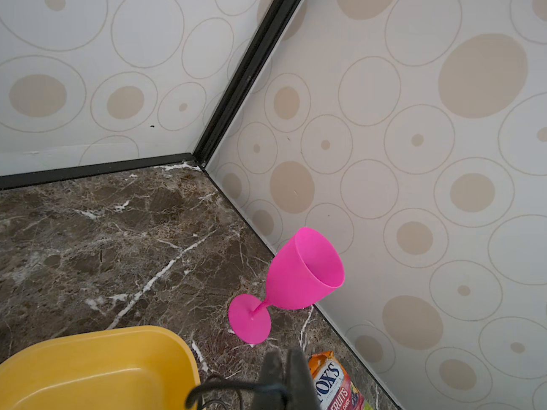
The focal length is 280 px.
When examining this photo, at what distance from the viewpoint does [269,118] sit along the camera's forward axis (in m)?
0.58

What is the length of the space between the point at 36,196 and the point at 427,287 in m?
0.61

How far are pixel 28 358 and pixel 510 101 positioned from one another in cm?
59.2

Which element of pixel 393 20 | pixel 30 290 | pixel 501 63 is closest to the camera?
pixel 30 290

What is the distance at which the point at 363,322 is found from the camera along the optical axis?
574 mm

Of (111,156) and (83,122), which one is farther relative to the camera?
(111,156)

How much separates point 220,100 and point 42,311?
442 mm

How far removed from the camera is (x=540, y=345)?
0.43m

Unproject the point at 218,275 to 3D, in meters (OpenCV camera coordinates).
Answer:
(-0.088, 0.105, 0.458)

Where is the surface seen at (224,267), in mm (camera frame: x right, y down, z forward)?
(-81, 97, 476)

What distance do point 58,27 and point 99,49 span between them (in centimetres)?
4.9

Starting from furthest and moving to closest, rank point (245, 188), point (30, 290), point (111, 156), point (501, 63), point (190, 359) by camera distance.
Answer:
point (245, 188) > point (111, 156) > point (501, 63) > point (30, 290) > point (190, 359)

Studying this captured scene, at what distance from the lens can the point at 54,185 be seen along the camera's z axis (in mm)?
397

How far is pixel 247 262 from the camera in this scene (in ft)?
1.68

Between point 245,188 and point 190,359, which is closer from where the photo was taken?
point 190,359

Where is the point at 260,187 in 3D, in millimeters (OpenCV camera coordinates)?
(-28, -36, 626)

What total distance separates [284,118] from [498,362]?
0.55 m

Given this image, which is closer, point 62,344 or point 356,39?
point 62,344

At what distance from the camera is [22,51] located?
1.019 feet

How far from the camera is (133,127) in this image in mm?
491

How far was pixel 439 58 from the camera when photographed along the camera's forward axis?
41.0cm

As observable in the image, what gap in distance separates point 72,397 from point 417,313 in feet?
1.68

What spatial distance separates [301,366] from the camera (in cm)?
8.4
